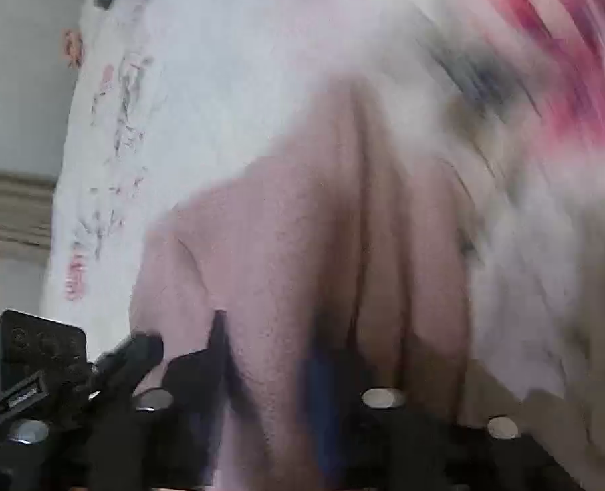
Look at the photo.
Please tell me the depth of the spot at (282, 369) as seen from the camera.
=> 108 millimetres
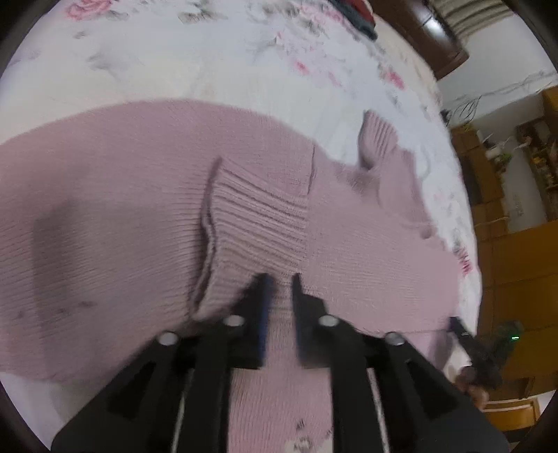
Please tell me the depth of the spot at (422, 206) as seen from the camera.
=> 315 millimetres
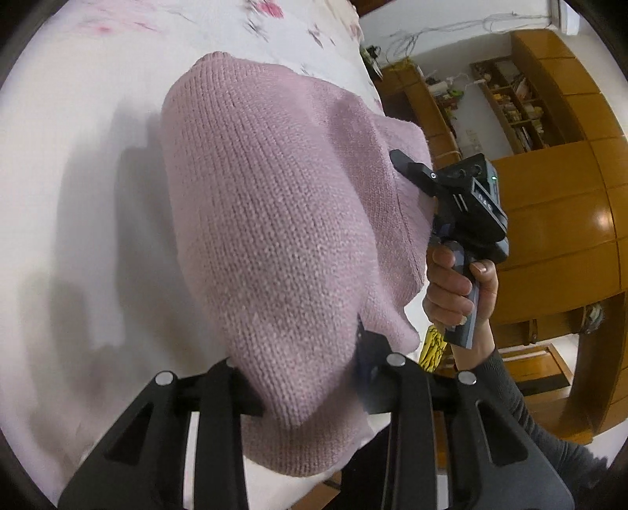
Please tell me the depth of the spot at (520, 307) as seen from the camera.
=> 1165 millimetres
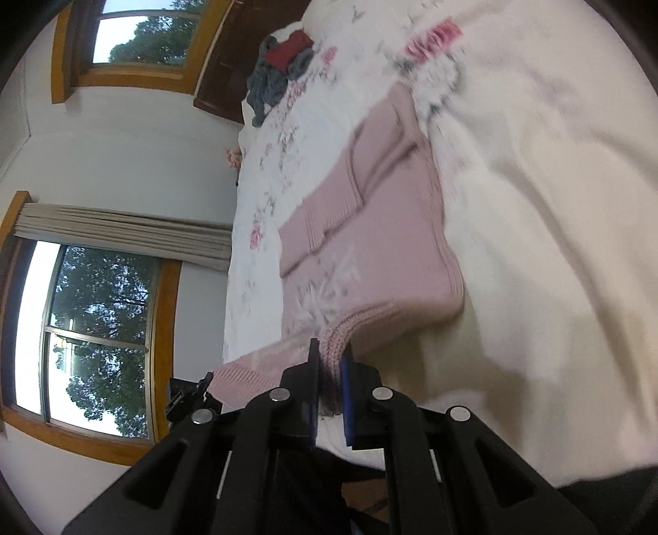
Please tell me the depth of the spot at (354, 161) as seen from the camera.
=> 422 millimetres
